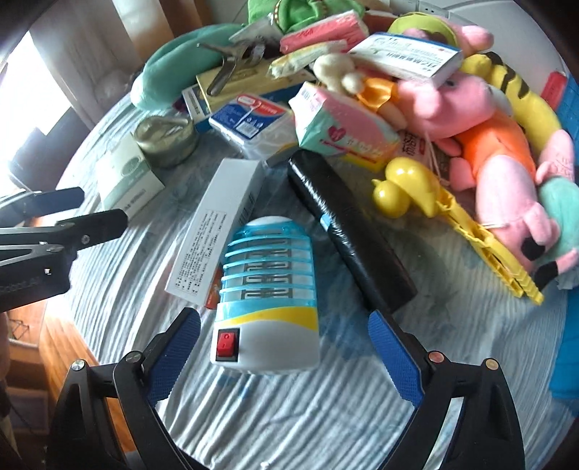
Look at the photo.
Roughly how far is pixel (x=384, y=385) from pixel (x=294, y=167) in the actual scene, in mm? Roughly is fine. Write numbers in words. One hundred ninety-one millimetres.
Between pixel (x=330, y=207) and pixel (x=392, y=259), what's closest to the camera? Pixel (x=392, y=259).
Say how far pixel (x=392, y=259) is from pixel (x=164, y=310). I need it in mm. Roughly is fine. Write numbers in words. One hundred ninety-two millimetres.
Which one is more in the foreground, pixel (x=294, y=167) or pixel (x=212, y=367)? Pixel (x=212, y=367).
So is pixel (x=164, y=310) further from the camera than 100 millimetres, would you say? Yes.
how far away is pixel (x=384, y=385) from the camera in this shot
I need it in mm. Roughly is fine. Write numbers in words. One hundred thirty-two millimetres.
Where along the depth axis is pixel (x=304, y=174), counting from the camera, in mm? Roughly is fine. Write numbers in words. One hundred seventy-nine millimetres.
